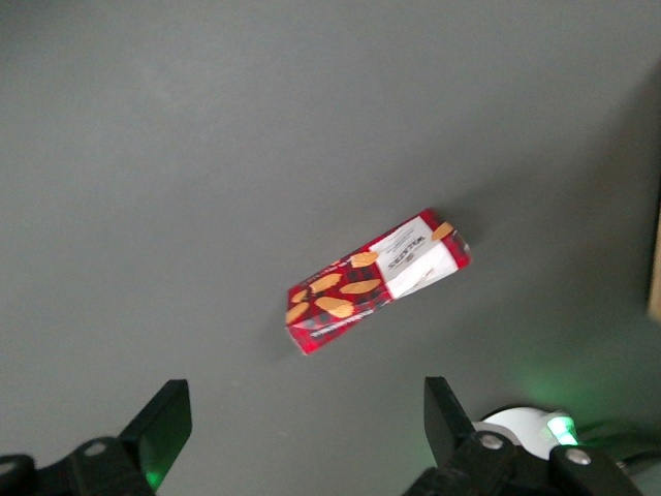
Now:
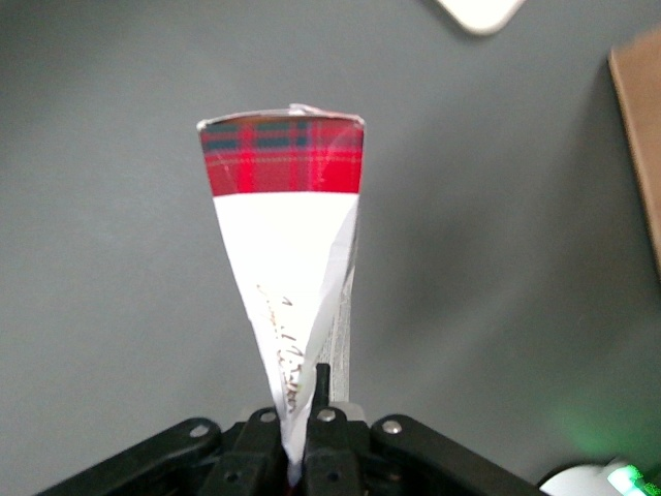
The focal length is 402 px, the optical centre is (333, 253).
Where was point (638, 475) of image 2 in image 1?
[573, 425]
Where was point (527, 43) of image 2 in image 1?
[612, 2]
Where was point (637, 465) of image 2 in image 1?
[575, 418]
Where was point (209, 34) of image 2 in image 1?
out of view
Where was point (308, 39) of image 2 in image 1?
out of view
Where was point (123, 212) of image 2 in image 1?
[184, 74]
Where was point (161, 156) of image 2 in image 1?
[232, 27]
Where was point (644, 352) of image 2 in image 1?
[616, 327]
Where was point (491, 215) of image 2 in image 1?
[522, 167]
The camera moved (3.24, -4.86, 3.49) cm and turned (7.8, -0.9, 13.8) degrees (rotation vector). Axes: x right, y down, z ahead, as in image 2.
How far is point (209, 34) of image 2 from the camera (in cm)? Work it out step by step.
In image 1: out of view, so can't triangulate
Depth by eye ≈ 40.6 cm
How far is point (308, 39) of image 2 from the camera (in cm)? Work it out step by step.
In image 1: out of view, so can't triangulate
Depth by eye ≈ 41.6 cm
